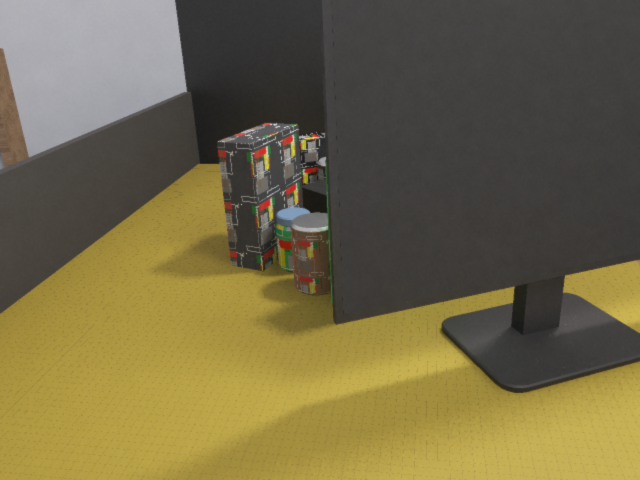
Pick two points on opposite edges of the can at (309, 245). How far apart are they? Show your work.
Actual span ≈ 12.3 cm
Edges: (308, 213), (312, 294)
Span in the image = √((312 − 308)² + (294 − 213)²) = 81 px
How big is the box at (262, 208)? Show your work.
Actual span ≈ 24.1 cm
Edges: (257, 126), (266, 268)
Span in the image = √((266 − 257)² + (268 − 126)²) = 142 px
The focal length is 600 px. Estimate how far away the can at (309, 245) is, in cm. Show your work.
Depth = focal length × actual span / span in the image = 600 × 12.3 / 81 = 91.1 cm
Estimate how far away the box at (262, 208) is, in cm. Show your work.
Depth = focal length × actual span / span in the image = 600 × 24.1 / 142 = 101.8 cm
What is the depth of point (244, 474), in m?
0.576
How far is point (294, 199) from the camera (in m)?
1.062
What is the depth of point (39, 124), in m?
2.857
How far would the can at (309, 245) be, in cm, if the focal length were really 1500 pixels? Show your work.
Depth = focal length × actual span / span in the image = 1500 × 12.3 / 81 = 227.8 cm
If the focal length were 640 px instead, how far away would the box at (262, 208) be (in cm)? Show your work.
Depth = focal length × actual span / span in the image = 640 × 24.1 / 142 = 108.6 cm
